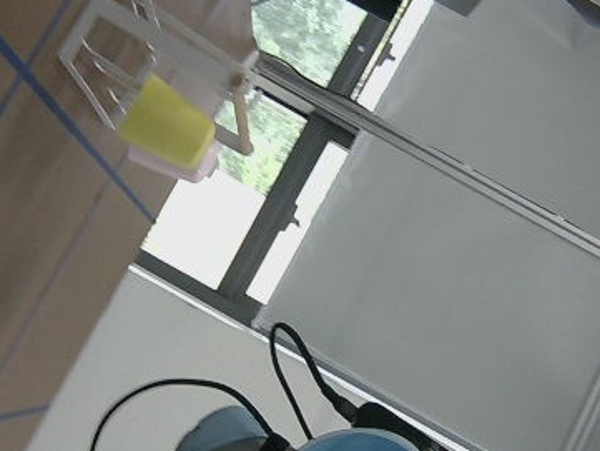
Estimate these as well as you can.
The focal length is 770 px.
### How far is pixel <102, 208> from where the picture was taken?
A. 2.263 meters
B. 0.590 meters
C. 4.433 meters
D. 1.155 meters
D. 1.155 meters

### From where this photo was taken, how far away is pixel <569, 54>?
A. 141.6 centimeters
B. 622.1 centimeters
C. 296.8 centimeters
C. 296.8 centimeters

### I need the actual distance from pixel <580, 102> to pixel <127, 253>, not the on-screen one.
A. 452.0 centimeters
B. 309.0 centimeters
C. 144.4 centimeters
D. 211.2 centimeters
D. 211.2 centimeters

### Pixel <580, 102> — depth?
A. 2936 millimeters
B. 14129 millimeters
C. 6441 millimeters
A. 2936 millimeters

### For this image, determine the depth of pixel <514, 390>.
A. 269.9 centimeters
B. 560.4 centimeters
A. 269.9 centimeters

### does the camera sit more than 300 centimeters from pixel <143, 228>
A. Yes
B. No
B. No

